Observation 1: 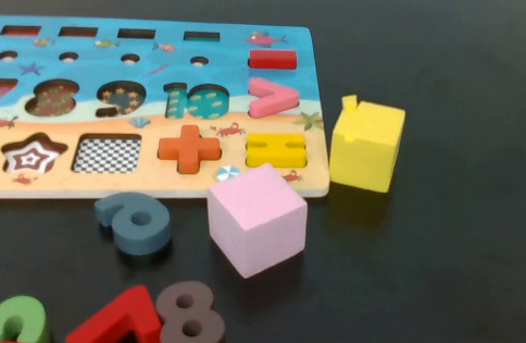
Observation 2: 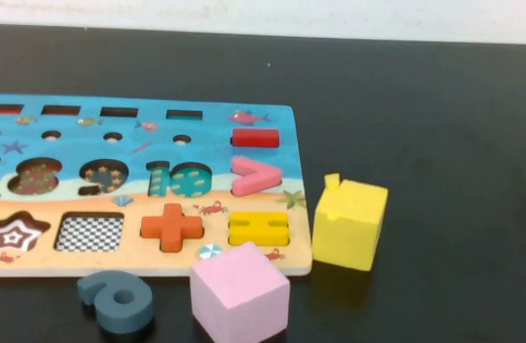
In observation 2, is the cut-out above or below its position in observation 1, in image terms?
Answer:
Below.
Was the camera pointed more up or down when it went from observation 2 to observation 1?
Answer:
Down.
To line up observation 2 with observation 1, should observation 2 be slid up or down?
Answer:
Up.
